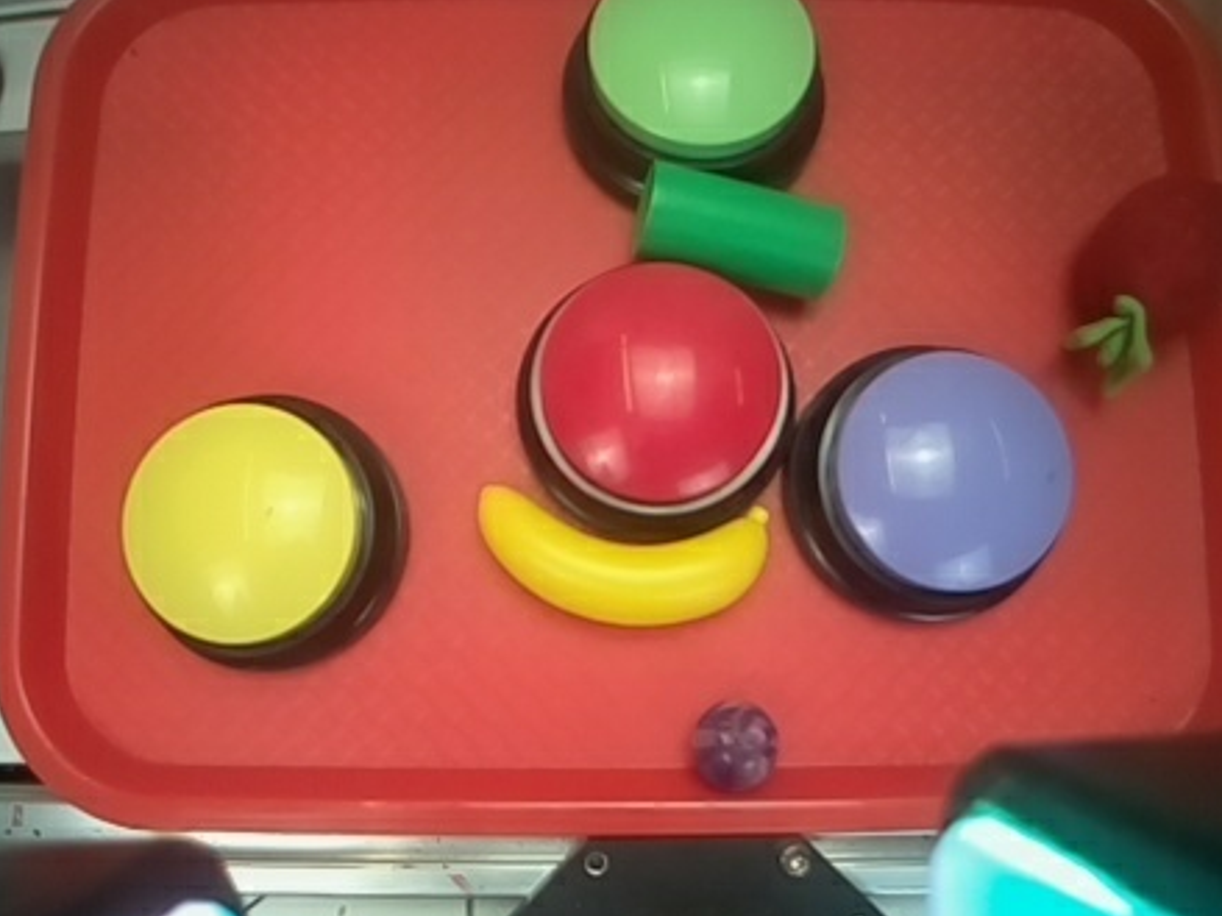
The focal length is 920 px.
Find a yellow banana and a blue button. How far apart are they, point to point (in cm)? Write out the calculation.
Yellow banana: pixel (613, 563), depth ≈ 26.8 cm
Blue button: pixel (939, 469), depth ≈ 25.9 cm
Gap across the image ≈ 9.6 cm
Depth gap = 26.8 - 25.9 = 0.9 cm
Distance = sqrt(gap across the image^2 + depth gap^2) = sqrt(9.6^2 + 0.9^2) = 9.6 cm
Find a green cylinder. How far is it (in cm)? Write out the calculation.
Location: (744, 232)
Edges: (638, 207), (840, 259)
Size in the image = sqrt((840 - 638)^2 + (259 - 207)^2) = 209 px
Real size ≈ 6.2 cm
Depth = focal length * real size / size in the image = 920 * 6.2 / 209 = 27.3 cm
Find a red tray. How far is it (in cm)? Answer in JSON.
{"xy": [321, 160], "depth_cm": 29.9}
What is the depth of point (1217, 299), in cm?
27.4
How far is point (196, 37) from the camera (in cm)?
30.3
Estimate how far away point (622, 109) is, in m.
0.270
